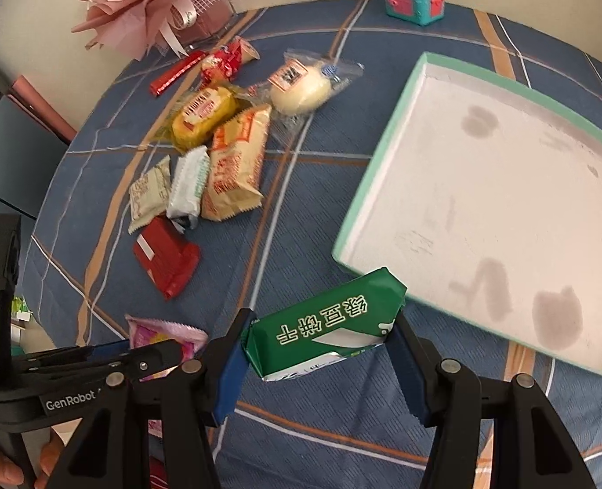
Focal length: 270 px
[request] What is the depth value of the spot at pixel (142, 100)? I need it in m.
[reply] Around 0.377 m.
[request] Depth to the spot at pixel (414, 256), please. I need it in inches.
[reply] I'd say 6.8 in.
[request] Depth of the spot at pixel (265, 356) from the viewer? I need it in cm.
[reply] 10.5 cm from the camera.
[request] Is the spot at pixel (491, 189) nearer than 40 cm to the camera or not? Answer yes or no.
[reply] yes
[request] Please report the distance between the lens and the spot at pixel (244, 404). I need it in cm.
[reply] I'd say 17.1 cm.
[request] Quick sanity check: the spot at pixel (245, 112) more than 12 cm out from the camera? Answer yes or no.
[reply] yes
